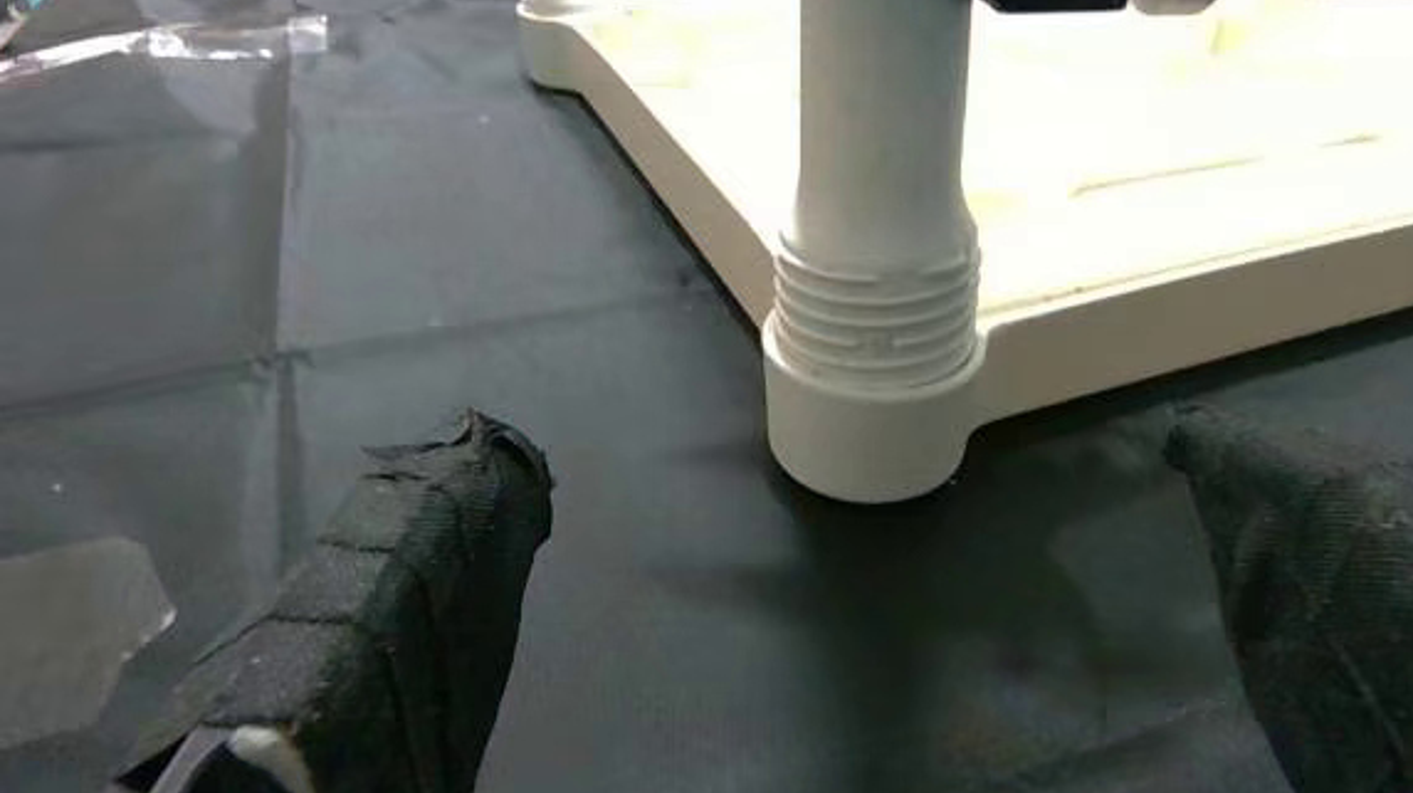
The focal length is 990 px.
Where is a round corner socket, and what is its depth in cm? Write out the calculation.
Position in the image: (858, 445)
Edge pixels: (767, 406), (973, 426)
Size in the image = √((973 − 767)² + (426 − 406)²) = 207 px
Actual size ≈ 5.5 cm
Depth = focal length × actual size ÷ size in the image = 990 × 5.5 ÷ 207 = 26.3 cm
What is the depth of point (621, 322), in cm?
33.1
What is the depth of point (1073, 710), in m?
0.209
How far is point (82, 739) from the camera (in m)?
0.203
